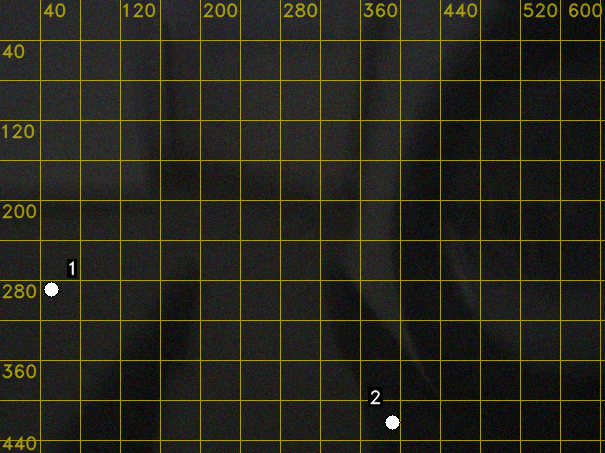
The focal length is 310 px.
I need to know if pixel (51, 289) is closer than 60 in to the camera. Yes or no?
yes
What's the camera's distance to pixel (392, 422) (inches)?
2 in
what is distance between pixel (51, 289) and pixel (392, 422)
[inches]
44 in
